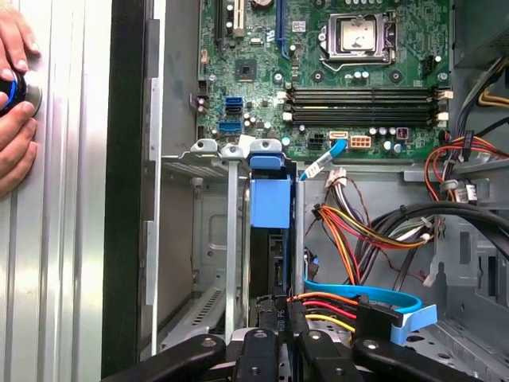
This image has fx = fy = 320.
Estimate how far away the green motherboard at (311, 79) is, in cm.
30.7
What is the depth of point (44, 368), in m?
0.343
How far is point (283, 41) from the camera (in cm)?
29.9
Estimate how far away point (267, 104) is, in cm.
31.0
